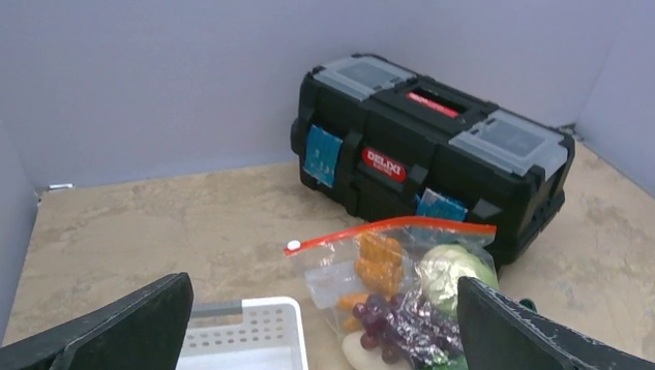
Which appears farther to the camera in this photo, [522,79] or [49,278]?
[522,79]

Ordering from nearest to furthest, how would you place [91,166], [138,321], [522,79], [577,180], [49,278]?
[138,321] < [49,278] < [91,166] < [577,180] < [522,79]

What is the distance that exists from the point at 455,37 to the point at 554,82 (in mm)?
304

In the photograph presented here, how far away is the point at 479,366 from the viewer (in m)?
0.12

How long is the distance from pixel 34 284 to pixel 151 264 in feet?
0.50

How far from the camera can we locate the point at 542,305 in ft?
2.07

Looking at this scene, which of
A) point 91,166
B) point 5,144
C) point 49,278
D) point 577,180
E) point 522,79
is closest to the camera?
point 49,278

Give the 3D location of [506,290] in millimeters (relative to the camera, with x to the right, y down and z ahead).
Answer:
(269, 159, 649)

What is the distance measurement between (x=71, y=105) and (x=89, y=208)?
0.17 metres

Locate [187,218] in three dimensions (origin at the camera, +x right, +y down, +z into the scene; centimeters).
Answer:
(-23.0, 5.6, 74.4)

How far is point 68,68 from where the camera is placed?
706 mm

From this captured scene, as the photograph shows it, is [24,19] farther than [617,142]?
No

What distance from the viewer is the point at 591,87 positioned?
3.423ft

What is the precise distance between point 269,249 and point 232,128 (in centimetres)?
26.5

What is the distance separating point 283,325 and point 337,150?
0.917 feet

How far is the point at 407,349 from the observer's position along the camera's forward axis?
0.45m

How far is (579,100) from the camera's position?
3.469 ft

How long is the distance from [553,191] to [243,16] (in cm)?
54.2

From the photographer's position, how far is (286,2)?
2.425 ft

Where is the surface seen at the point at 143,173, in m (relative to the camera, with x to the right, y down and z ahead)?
(-0.341, -0.021, 0.843)

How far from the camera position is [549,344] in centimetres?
8.3

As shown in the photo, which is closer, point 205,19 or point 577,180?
point 205,19

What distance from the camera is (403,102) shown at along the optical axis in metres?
0.66
